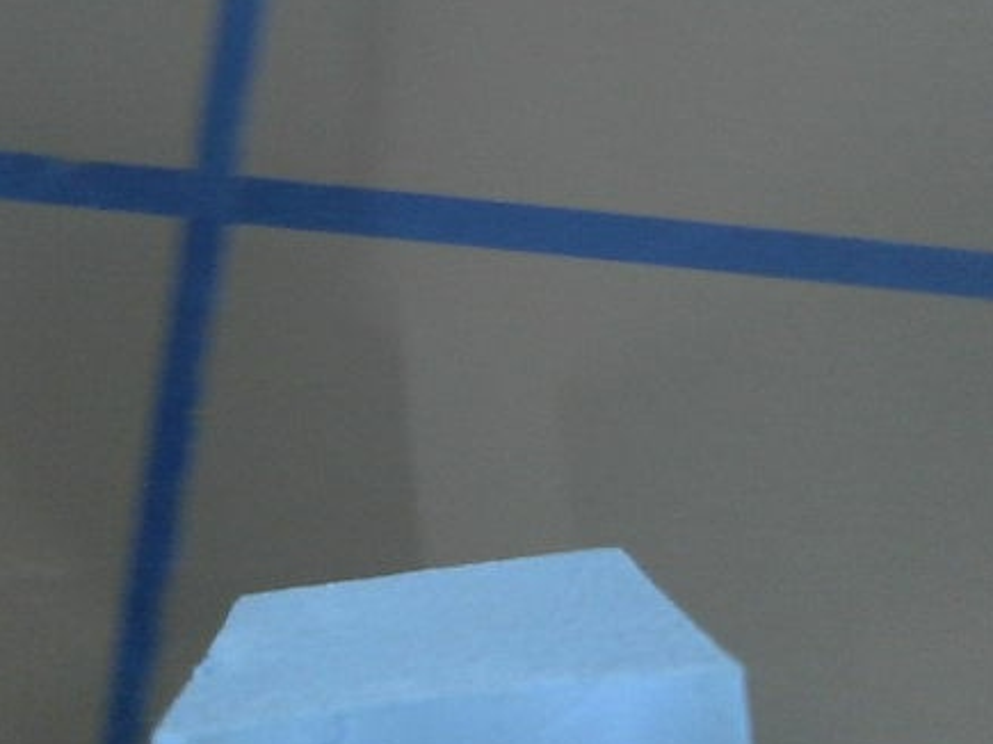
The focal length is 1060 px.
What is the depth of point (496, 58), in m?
0.215
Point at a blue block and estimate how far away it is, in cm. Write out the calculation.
Location: (523, 720)
Opposite edges: (165, 717), (747, 717)
Span in pixels = 747 − 165 = 582 px
Real span ≈ 5.8 cm
Distance from the camera = focal length × real span ÷ span in pixels = 1060 × 5.8 ÷ 582 = 10.6 cm
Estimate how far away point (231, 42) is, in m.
0.217
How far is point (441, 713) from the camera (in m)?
0.104
